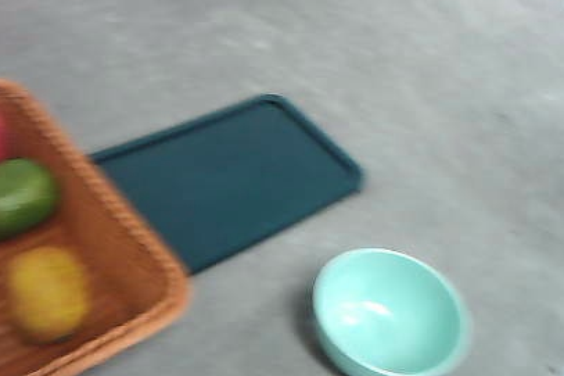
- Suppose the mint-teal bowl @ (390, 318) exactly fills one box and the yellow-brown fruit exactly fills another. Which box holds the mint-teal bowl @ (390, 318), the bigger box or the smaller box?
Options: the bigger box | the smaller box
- the bigger box
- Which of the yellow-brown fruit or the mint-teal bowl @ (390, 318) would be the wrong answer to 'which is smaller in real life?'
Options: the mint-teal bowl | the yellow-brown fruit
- the mint-teal bowl
